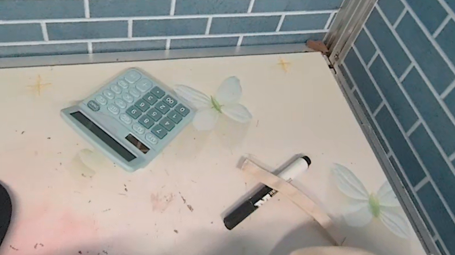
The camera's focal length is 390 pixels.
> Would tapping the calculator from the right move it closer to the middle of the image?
no
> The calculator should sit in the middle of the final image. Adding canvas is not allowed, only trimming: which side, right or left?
right
